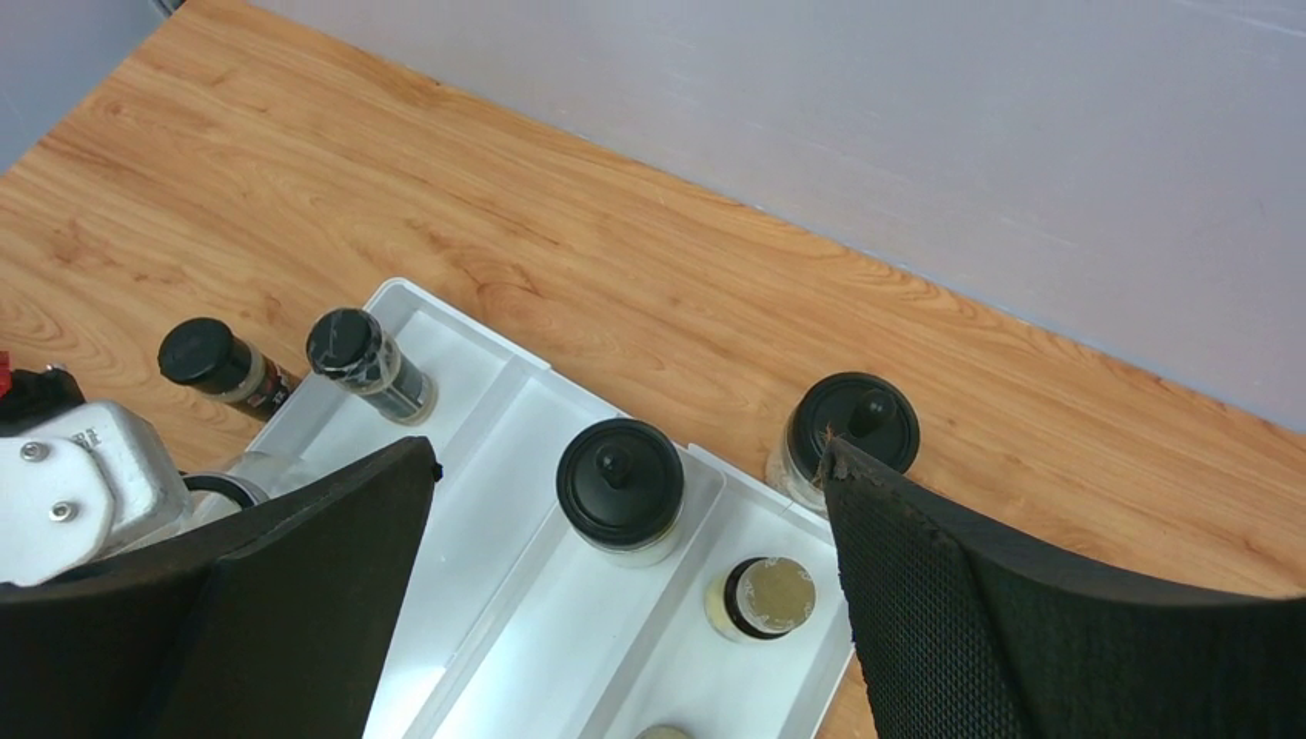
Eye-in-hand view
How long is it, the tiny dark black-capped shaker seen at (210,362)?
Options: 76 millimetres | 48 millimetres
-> 76 millimetres
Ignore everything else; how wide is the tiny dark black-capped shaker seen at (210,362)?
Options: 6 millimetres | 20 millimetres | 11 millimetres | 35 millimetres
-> 35 millimetres
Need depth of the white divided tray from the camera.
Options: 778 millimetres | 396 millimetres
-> 396 millimetres
